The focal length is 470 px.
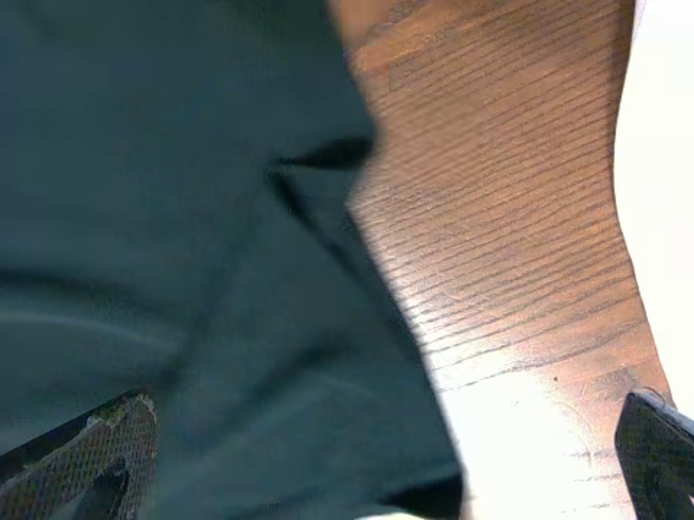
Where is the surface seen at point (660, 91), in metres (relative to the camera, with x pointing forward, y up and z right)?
(0.192, 0.074, 0.137)

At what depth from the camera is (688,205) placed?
202 mm

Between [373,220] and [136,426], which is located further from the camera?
[373,220]

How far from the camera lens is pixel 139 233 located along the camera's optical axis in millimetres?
245

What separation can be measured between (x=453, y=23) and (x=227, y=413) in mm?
224

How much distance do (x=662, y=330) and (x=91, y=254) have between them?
0.29 meters

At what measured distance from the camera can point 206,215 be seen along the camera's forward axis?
0.24m

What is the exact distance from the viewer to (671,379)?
22.3cm

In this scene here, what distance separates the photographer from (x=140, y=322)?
0.26 meters

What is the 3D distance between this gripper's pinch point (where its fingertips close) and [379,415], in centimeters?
16.3

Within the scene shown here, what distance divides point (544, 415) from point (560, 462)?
0.102 ft

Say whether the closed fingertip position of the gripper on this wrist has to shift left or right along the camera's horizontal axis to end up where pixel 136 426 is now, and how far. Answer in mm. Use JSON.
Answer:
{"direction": "left", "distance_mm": 48}

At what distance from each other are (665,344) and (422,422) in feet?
0.42

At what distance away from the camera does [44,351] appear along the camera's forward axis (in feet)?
0.88

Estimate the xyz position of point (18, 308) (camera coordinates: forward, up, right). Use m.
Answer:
(0.261, -0.026, -0.173)

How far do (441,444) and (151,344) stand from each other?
0.17 metres

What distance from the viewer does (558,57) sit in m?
0.20

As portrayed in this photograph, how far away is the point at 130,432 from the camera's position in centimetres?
9.0

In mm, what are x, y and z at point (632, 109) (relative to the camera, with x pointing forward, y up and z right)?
(196, 67, 126)

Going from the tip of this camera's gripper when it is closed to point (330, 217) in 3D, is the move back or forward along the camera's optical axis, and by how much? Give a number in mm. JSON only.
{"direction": "forward", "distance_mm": 135}

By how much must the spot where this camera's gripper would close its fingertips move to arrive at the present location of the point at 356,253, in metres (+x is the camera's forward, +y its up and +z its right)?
(0.138, 0.038, -0.002)

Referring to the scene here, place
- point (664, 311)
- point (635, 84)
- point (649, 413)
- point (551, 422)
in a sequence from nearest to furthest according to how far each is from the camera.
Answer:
point (649, 413), point (635, 84), point (664, 311), point (551, 422)

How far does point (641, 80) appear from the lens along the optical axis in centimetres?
19.2

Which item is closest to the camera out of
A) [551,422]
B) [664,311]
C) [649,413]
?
[649,413]

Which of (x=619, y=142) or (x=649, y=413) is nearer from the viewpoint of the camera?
(x=649, y=413)

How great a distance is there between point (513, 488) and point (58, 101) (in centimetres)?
30.6

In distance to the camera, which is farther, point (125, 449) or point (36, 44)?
point (36, 44)
